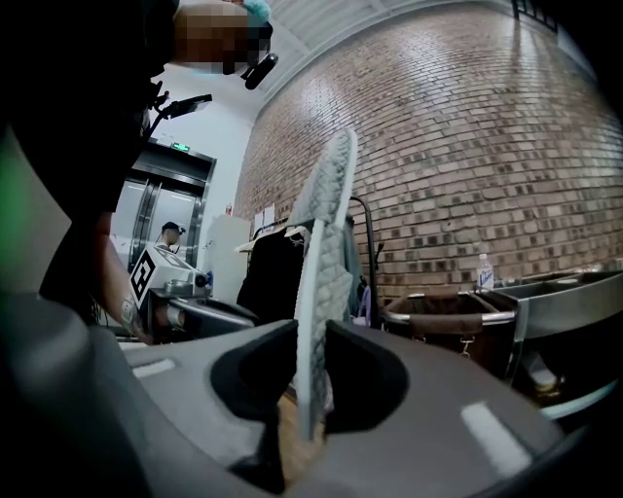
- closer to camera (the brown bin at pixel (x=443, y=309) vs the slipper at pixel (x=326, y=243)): slipper
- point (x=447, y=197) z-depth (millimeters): 560
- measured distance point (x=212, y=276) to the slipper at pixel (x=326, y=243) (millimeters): 1858
